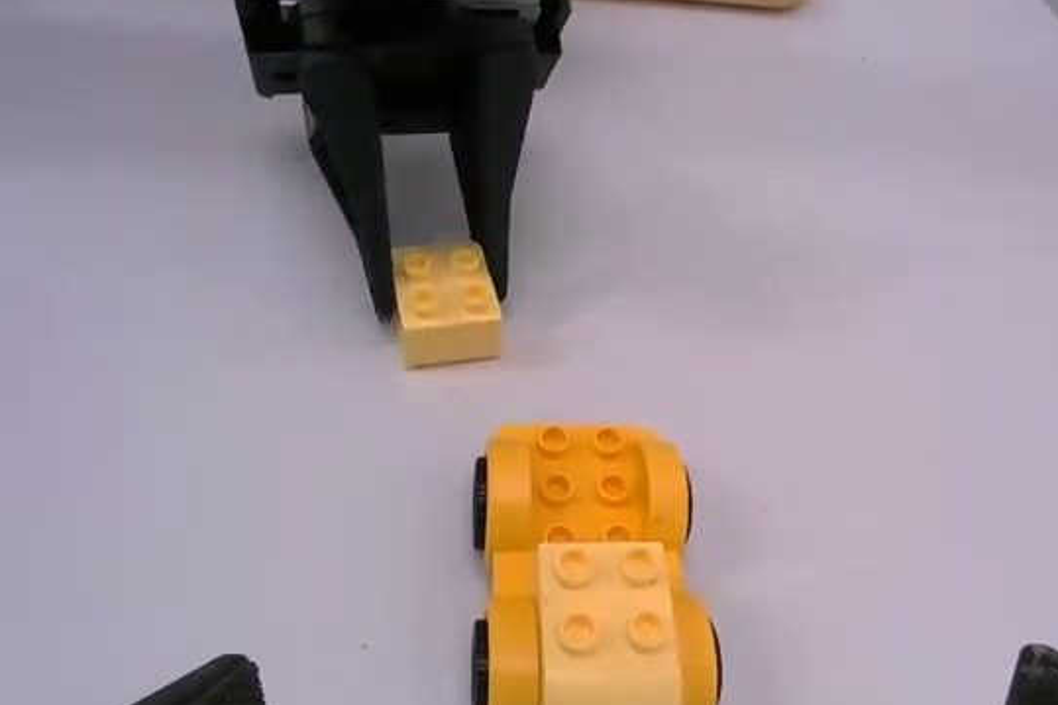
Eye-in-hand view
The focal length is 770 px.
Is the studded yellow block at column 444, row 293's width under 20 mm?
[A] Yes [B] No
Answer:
[B]
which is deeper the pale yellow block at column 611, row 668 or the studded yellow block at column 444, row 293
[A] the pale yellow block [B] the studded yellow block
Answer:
[B]
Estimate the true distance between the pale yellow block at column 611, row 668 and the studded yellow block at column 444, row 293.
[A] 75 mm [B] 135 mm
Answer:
[B]
